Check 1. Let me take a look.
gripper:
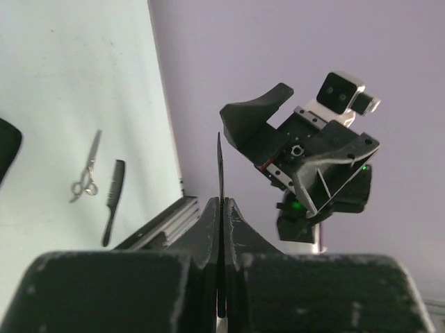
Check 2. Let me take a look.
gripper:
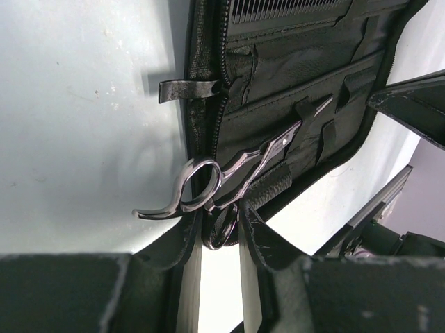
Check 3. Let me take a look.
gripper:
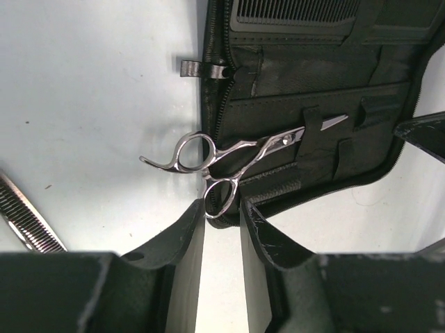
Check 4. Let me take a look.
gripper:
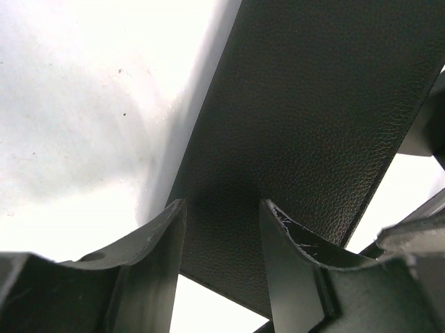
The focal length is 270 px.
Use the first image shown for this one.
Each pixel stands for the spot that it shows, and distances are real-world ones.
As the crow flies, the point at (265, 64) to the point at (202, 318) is 778 millimeters.
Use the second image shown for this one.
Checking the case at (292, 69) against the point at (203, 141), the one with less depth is the point at (203, 141).
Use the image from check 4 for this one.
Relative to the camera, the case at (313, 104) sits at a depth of 146 millimeters.
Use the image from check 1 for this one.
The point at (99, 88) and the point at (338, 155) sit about 545 millimeters from each other.
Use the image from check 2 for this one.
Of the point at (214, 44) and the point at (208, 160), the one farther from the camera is the point at (208, 160).
